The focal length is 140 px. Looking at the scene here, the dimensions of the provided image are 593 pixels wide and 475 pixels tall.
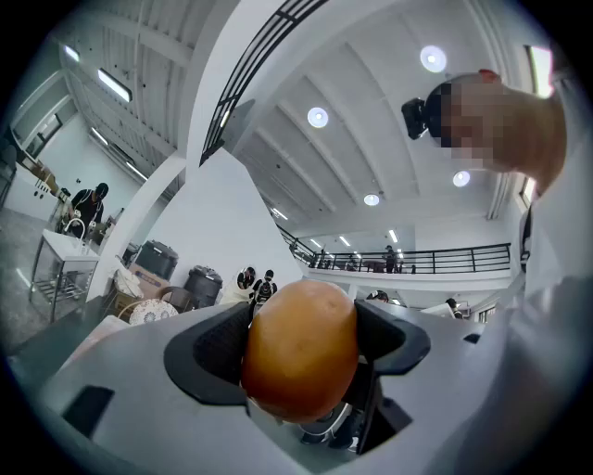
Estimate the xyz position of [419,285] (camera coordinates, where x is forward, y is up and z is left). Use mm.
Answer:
(3480, -1541, -3774)

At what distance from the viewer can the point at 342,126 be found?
12.653ft

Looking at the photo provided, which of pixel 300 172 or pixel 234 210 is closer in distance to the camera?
pixel 234 210

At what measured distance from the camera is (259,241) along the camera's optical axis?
3462 millimetres

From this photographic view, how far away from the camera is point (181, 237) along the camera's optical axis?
88.52 inches

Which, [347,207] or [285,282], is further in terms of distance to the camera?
[347,207]

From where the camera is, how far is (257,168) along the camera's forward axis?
656.6 centimetres

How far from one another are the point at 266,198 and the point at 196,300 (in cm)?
764.3

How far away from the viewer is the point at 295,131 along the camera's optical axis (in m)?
4.51

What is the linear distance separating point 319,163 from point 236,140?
132.60 inches

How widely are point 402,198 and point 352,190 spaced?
2316 millimetres

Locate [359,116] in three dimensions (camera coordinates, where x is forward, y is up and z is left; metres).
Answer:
(3.297, 3.646, -1.820)

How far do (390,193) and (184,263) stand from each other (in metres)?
7.40

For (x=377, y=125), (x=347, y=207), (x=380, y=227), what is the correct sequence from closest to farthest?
(x=377, y=125) < (x=380, y=227) < (x=347, y=207)

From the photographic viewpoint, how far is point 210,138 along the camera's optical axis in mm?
2233

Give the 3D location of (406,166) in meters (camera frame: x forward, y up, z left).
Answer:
(4.042, 2.530, -3.880)

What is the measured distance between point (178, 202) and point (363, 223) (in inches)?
266.42

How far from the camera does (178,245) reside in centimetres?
220.0

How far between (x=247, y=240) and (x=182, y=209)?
159.1 centimetres

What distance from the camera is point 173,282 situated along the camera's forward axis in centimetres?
204.3

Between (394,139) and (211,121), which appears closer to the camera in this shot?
(211,121)

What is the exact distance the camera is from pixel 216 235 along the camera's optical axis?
2.74 m

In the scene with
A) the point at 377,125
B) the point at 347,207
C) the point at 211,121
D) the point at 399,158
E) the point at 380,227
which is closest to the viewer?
the point at 211,121
